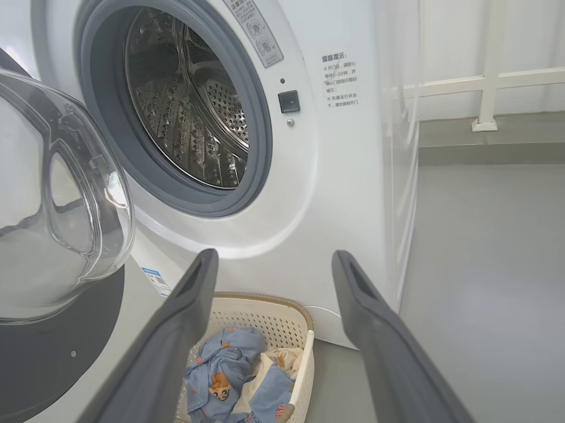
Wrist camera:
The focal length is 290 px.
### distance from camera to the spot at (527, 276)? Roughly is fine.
60 cm.

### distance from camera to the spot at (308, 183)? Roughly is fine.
36 cm.

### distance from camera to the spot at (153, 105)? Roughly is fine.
68 cm.

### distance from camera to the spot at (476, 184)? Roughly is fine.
91 cm.

